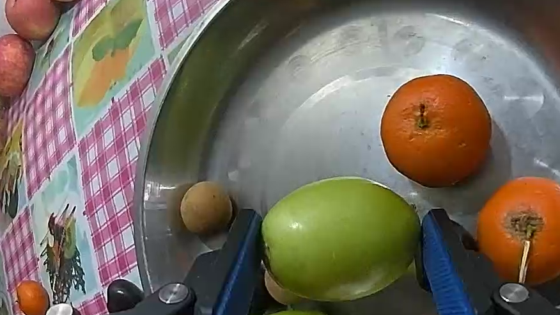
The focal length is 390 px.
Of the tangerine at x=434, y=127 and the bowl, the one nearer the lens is the tangerine.
